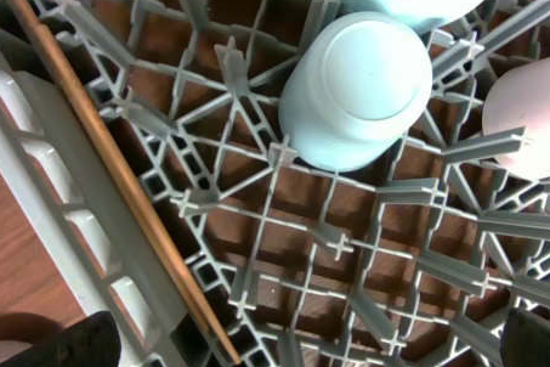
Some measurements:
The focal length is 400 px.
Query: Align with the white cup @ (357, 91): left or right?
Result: Right.
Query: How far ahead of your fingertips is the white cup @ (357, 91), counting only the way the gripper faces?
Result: Approximately 4.0 inches.
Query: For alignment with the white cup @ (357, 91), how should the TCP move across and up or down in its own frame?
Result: Right 0.9 inches / up 1.7 inches.
